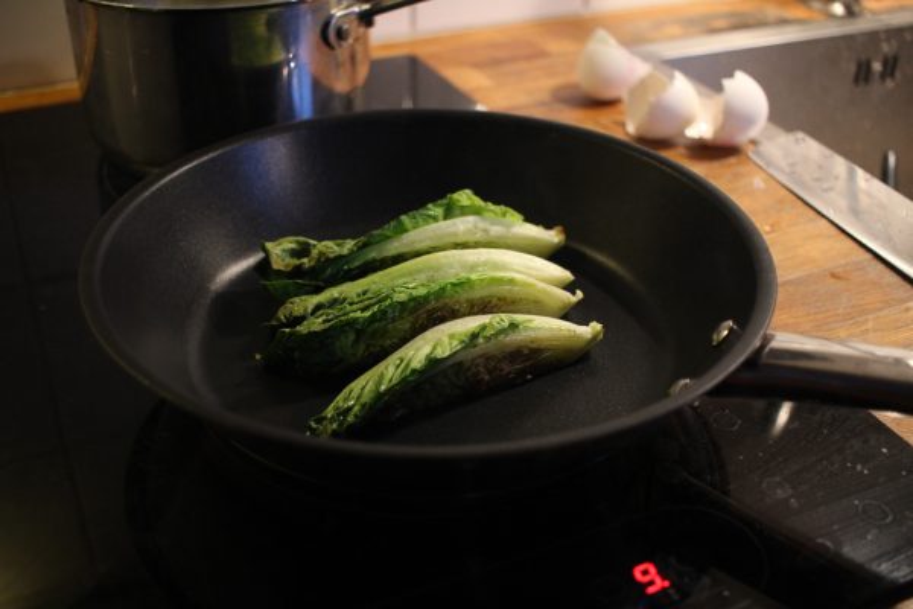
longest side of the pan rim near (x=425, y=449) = 25.4 cm.
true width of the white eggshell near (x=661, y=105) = 4.4 cm.
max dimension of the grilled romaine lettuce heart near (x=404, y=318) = 13.8 cm.
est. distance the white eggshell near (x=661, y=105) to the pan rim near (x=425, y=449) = 37.0 cm.
